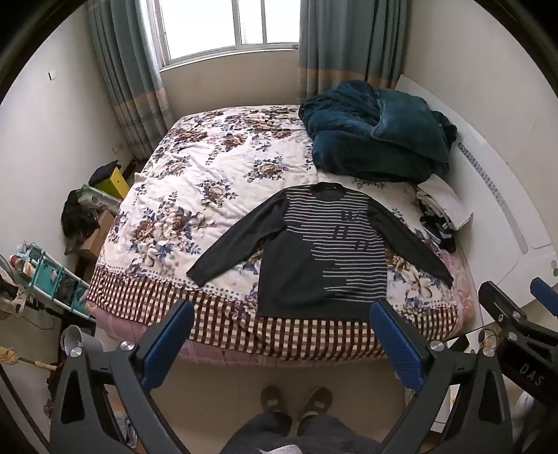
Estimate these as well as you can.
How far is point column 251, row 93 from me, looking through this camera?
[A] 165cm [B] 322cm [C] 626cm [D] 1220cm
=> A
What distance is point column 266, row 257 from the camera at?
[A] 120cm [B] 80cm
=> B
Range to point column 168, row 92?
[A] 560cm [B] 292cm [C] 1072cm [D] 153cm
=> D
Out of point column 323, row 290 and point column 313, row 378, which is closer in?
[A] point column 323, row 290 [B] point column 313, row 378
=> A
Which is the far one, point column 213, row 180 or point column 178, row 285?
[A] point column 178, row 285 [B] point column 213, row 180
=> B
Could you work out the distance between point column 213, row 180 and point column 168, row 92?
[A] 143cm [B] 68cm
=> A
